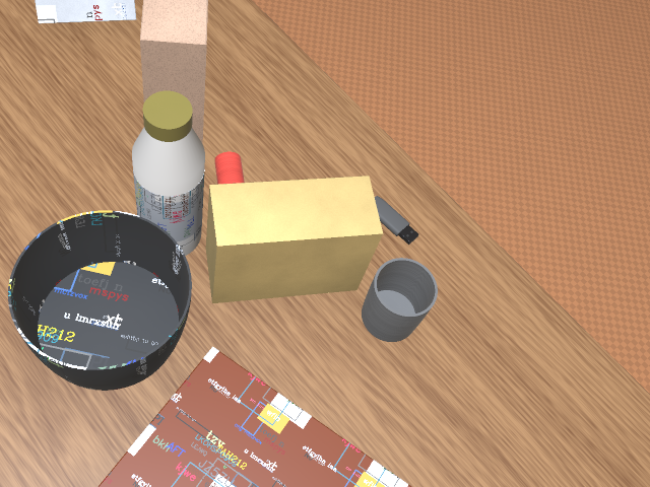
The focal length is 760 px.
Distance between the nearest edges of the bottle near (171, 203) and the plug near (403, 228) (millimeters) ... 138
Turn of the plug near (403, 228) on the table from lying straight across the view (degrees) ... 44
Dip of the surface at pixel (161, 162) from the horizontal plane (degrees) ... 70
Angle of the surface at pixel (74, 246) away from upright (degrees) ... 8
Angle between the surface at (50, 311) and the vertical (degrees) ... 90
